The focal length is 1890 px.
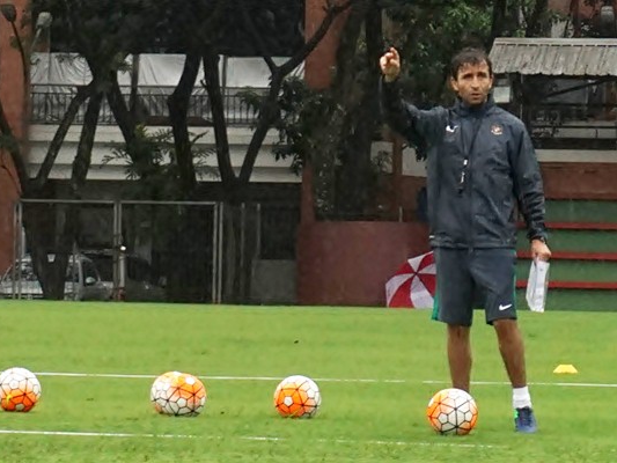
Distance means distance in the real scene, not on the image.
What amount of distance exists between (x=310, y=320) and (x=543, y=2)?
53.0 ft

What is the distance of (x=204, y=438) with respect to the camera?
926cm

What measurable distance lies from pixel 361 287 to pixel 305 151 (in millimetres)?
3871

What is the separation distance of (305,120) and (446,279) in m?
27.8

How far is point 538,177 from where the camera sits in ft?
32.8

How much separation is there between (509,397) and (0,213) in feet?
113

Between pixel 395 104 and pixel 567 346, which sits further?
pixel 567 346

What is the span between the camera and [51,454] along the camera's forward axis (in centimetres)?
840

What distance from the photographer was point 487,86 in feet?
32.9

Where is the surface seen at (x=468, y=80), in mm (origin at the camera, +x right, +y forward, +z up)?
(841, 9958, 795)

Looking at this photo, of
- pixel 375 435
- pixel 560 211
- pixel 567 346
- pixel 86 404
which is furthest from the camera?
pixel 560 211

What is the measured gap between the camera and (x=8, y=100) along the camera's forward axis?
4474cm

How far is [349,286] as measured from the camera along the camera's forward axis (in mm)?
35973

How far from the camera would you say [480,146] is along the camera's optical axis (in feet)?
32.9

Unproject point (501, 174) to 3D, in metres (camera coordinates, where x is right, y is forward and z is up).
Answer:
(1.02, 10.02, 0.30)

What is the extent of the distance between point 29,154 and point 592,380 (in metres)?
31.8

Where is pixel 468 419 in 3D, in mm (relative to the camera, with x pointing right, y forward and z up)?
(806, 9543, -949)

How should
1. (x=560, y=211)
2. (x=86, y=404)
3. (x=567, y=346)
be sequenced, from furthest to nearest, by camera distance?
(x=560, y=211), (x=567, y=346), (x=86, y=404)

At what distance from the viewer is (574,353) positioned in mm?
17200

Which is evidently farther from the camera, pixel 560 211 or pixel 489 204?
pixel 560 211

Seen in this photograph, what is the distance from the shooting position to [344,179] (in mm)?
37504

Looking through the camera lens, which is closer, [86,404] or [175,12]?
[86,404]

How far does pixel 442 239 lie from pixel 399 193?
3083 cm
